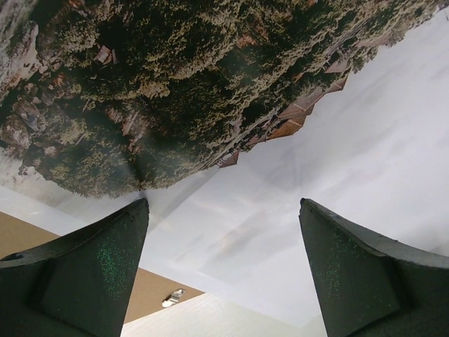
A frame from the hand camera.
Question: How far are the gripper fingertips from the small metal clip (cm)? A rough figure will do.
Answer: 11 cm.

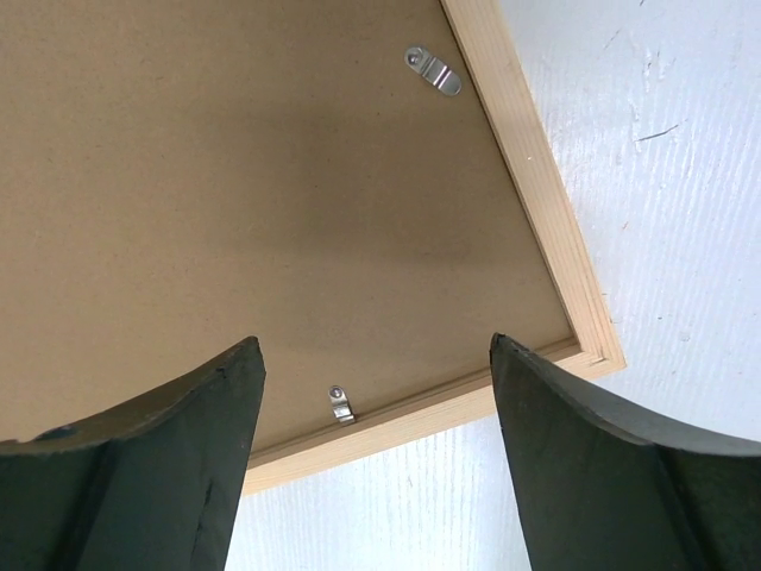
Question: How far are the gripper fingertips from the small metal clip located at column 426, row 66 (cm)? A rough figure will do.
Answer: 11 cm.

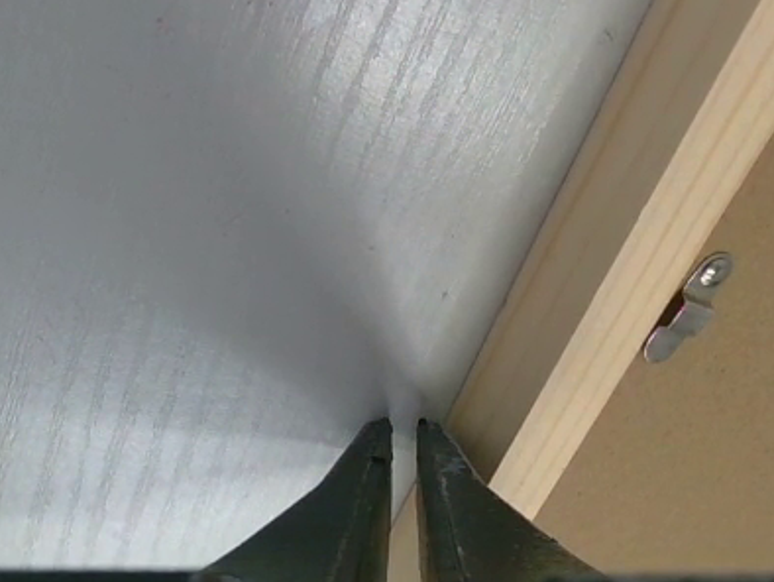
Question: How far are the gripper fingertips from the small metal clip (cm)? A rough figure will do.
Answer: 6 cm.

